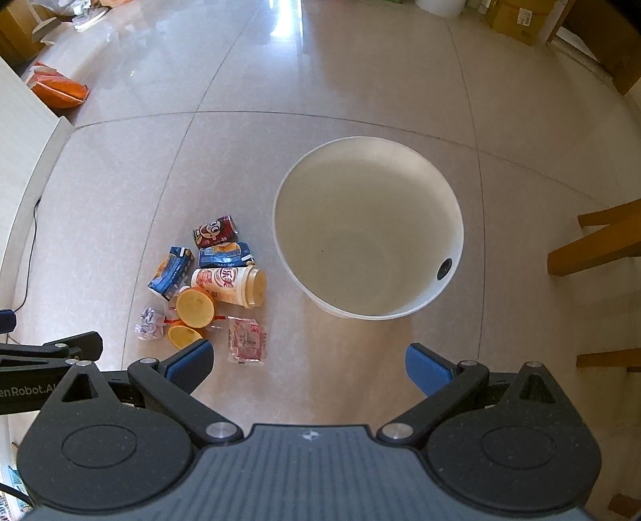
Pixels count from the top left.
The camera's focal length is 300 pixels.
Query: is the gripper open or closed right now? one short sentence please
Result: the gripper is open, with its two blue-padded jaws spread apart.
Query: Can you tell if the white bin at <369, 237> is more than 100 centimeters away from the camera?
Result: No.
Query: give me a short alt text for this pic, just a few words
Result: gripper over snacks beside an empty white bin
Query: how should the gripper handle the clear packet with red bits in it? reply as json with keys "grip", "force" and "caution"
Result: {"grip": "pinch it by an edge", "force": "light", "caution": "don't crush or tear the thin wrapper"}
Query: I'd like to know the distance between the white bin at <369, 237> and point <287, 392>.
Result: Approximately 32.2 centimeters.
